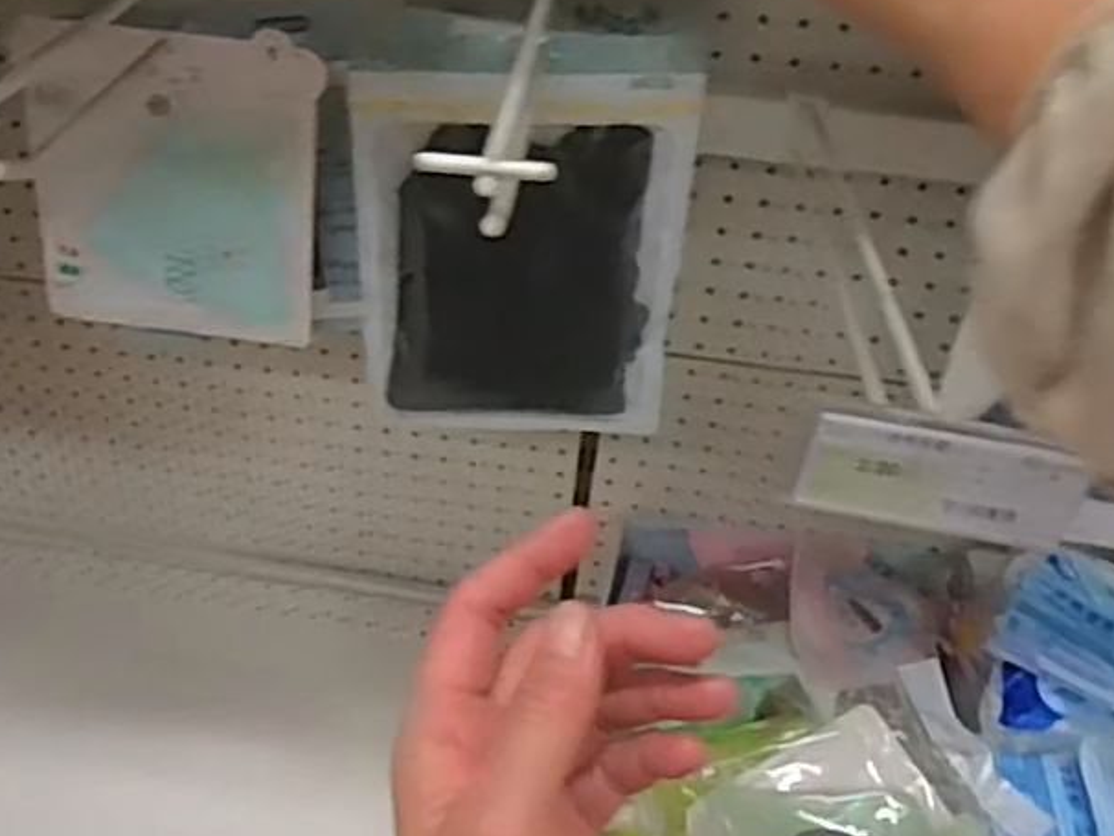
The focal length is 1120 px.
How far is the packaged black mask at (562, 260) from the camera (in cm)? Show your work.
Edges: (562, 76), (560, 430)
Actual span ≈ 19.8 cm
Span in the image = √((562 − 560)² + (430 − 76)²) = 354 px
Depth = focal length × actual span / span in the image = 1120 × 19.8 / 354 = 62.6 cm
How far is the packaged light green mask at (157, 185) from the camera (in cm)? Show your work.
Edges: (175, 32), (175, 334)
Actual span ≈ 16.0 cm
Span in the image = 334 − 32 = 302 px
Depth = focal length × actual span / span in the image = 1120 × 16.0 / 302 = 59.3 cm
